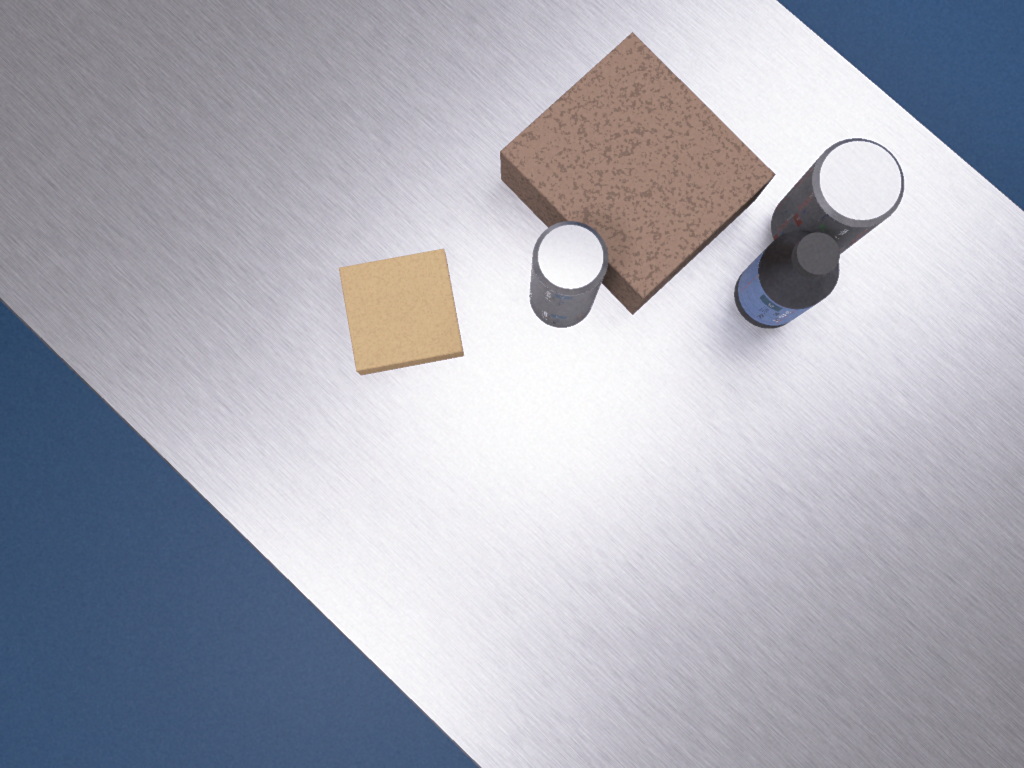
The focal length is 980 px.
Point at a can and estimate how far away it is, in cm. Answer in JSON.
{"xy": [566, 273], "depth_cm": 67.7}
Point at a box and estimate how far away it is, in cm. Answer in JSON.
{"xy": [635, 169], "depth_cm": 75.6}
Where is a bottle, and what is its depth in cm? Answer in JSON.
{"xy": [788, 278], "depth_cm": 70.1}
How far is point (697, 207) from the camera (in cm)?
75.2
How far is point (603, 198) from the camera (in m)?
0.753
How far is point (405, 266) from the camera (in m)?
0.787
